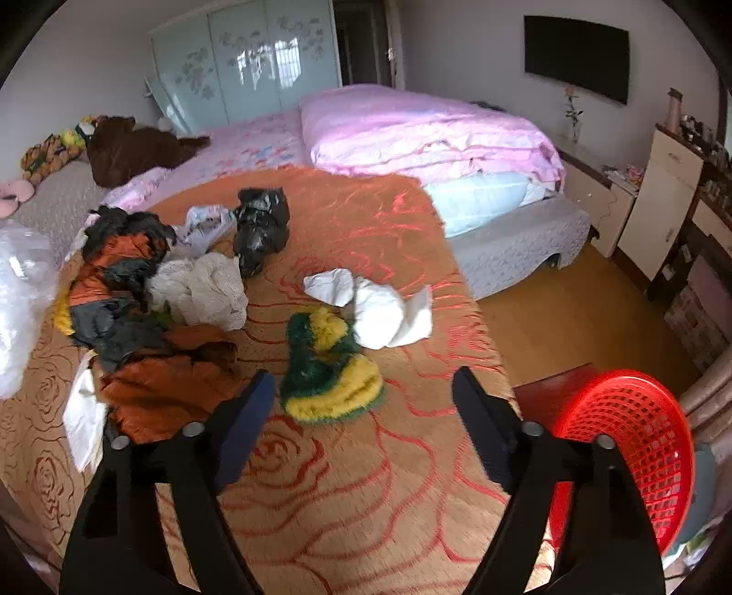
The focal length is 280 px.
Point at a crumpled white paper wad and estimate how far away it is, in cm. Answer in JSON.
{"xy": [374, 307], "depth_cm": 14.9}
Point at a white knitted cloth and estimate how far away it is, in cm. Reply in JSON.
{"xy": [201, 289], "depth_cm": 13.8}
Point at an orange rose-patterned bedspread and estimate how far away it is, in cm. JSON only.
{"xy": [357, 499], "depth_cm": 10.4}
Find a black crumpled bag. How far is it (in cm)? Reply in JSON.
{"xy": [261, 229], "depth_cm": 20.0}
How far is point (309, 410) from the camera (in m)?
0.113
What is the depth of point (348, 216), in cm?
25.7
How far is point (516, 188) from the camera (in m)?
0.749
